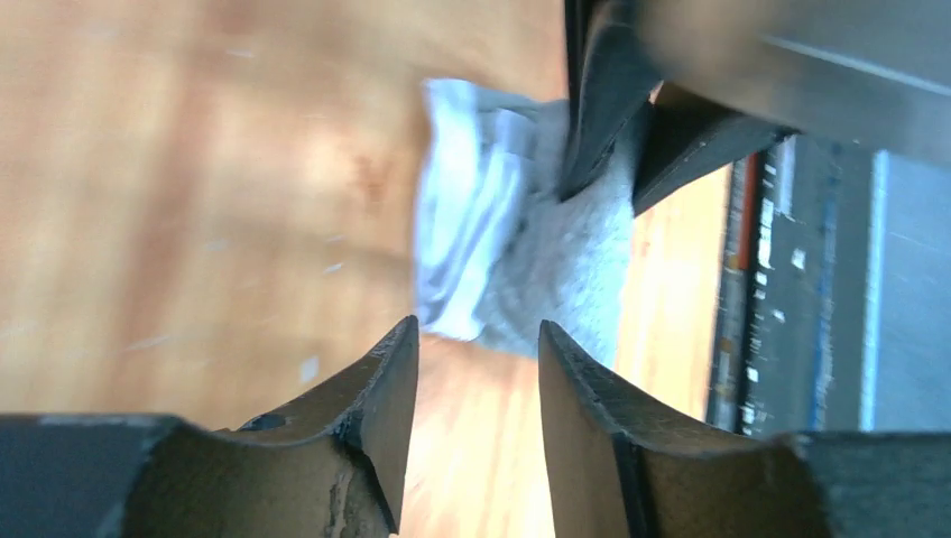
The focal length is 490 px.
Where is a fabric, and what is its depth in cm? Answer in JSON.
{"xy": [523, 254], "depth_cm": 19.1}
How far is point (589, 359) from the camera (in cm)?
11.1
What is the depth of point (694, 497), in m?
0.049
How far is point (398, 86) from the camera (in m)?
0.196
